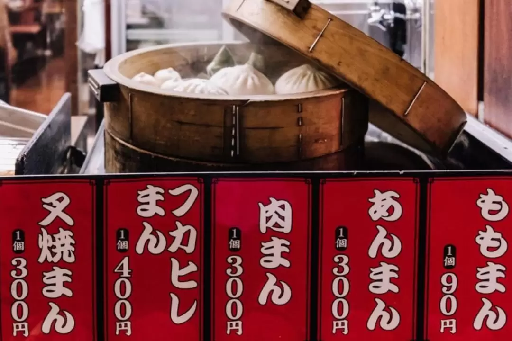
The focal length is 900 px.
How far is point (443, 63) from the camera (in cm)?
190.8
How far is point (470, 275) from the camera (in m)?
1.352
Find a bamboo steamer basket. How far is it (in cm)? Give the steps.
Location: (226, 118)
Opposite edges: (106, 110), (366, 128)
Span in the image = √((366 − 106)² + (128 − 110)²) = 261 px
True span ≈ 40.9 cm
Distance = focal length × true span / span in the image = 900 × 40.9 / 261 = 141.0 cm
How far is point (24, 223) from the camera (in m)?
1.283
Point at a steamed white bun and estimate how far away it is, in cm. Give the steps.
Location: (243, 81)
Opposite edges: (212, 76), (273, 85)
Span in the image = √((273 − 212)² + (85 − 76)²) = 62 px
True span ≈ 10.3 cm
Distance = focal length × true span / span in the image = 900 × 10.3 / 62 = 149.5 cm
